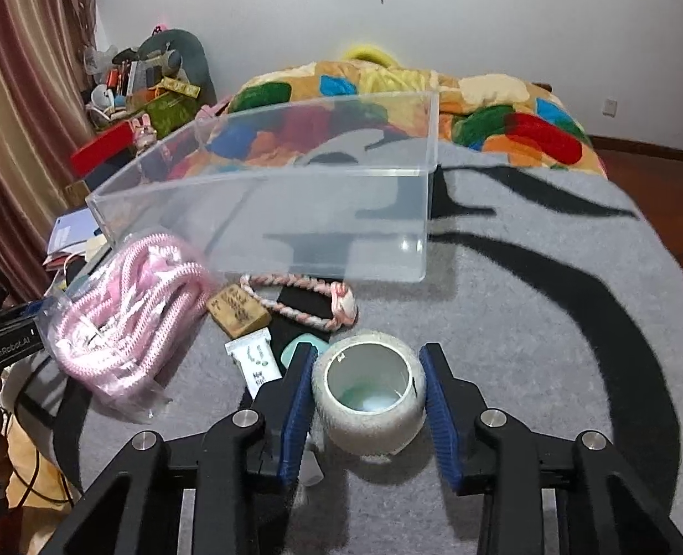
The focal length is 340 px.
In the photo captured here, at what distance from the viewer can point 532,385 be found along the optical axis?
0.424 ft

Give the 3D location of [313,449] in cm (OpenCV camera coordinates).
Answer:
(-1.2, 7.2, 13.0)

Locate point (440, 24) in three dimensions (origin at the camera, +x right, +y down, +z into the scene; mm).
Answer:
(448, -1199, 1244)

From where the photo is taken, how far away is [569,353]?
0.439ft

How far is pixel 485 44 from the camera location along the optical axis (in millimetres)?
1258

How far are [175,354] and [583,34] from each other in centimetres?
196.0

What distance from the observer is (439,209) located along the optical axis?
0.796 feet

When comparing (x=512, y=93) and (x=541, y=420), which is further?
(x=512, y=93)

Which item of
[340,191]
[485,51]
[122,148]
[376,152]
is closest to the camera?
[340,191]

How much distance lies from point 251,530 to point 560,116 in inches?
33.55

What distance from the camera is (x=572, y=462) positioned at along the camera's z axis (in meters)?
0.06

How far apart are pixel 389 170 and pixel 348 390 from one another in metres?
0.10

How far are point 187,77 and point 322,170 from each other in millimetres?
1879

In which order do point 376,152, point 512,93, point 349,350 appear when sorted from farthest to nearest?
1. point 512,93
2. point 376,152
3. point 349,350

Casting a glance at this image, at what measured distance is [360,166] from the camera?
6.13 inches

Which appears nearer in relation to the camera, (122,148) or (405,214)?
(405,214)

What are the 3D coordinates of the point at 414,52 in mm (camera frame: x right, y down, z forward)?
(340, -1103, 1384)

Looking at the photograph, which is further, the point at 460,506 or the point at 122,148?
the point at 122,148

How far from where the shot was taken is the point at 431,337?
16.2 centimetres

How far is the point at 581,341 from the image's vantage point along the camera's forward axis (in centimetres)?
13.6

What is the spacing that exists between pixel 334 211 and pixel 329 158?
0.543 feet

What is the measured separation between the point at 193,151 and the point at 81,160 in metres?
1.06

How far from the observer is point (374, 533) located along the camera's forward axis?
0.10m
